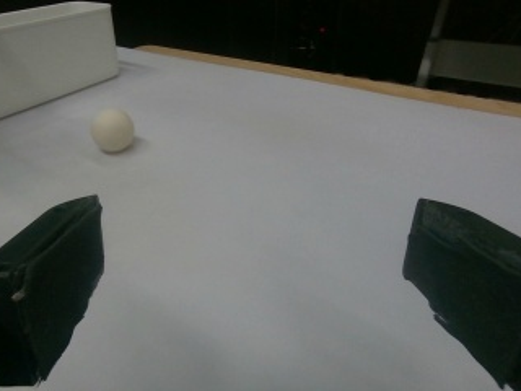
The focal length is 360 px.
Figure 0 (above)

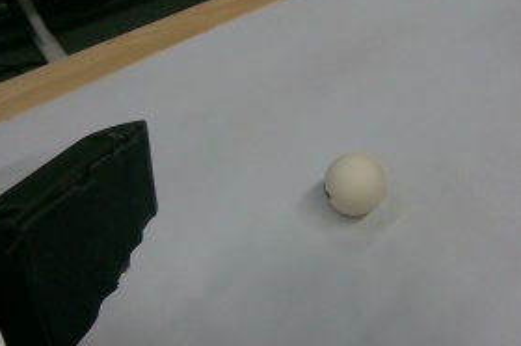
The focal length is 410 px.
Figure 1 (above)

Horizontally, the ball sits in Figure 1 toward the right.
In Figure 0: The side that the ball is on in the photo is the left.
